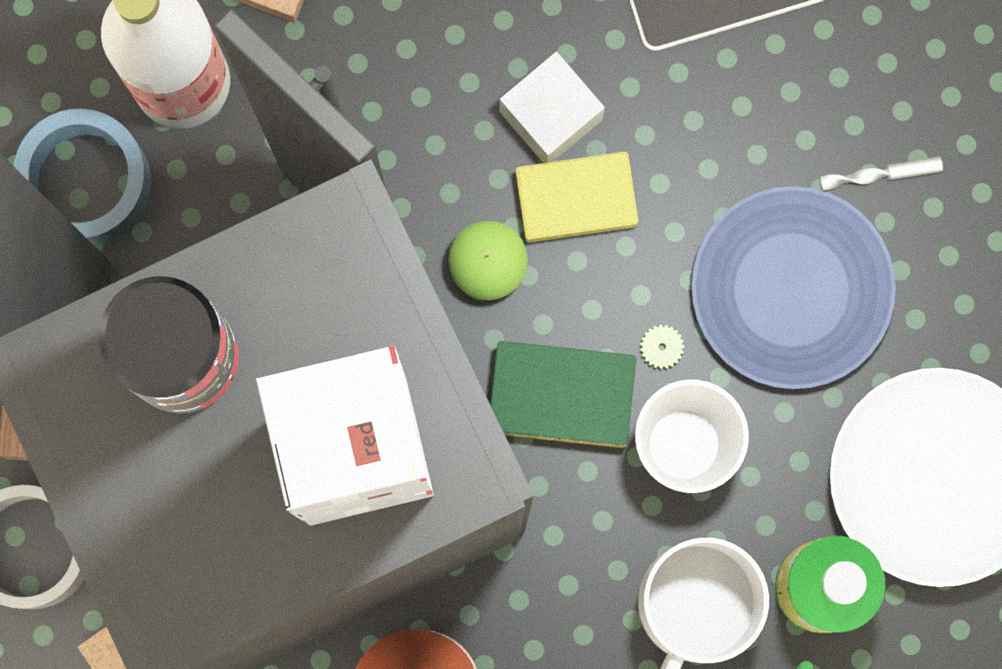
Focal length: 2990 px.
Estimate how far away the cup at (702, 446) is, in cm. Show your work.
Physical size ~ 8.3 cm
Opposite edges: (652, 396), (731, 475)
Size in pixels = sqrt((731 - 652)**2 + (475 - 396)**2) = 112 px
Distance = focal length * physical size / size in pixels = 2990 * 8.3 / 112 = 221.6 cm
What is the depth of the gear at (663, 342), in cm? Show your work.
Physical size ~ 3.3 cm
Opposite edges: (653, 366), (670, 327)
Size in pixels = sqrt((670 - 653)**2 + (366 - 327)**2) = 43 px
Distance = focal length * physical size / size in pixels = 2990 * 3.3 / 43 = 229.5 cm
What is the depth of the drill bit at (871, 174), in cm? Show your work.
Physical size ~ 9.5 cm
Opposite edges: (821, 183), (942, 163)
Size in pixels = sqrt((942 - 821)**2 + (183 - 163)**2) = 123 px
Distance = focal length * physical size / size in pixels = 2990 * 9.5 / 123 = 230.9 cm
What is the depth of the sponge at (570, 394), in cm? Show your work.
Physical size ~ 10.7 cm
Opposite edges: (492, 386), (631, 401)
Size in pixels = sqrt((631 - 492)**2 + (401 - 386)**2) = 140 px
Distance = focal length * physical size / size in pixels = 2990 * 10.7 / 140 = 228.5 cm
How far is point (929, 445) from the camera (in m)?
2.293
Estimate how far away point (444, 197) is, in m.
2.316
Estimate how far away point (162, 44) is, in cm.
209.8
